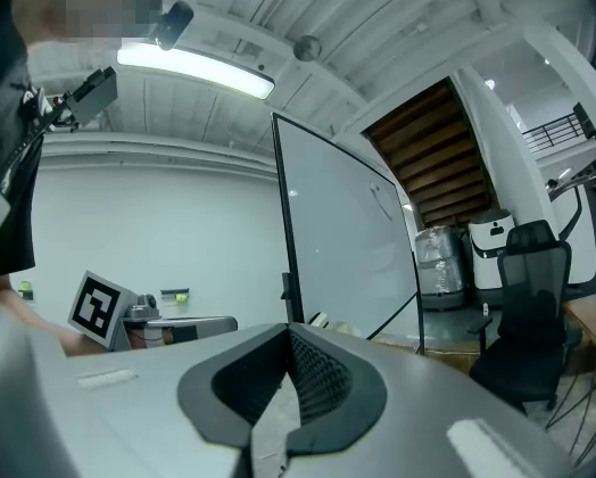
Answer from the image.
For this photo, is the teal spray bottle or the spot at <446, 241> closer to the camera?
I'd need a view that shows the teal spray bottle, and this one doesn't.
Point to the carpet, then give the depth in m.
No carpet in view, so I can't say.
Estimate the distance between the camera and the whiteboard. Answer in m.
0.62 m
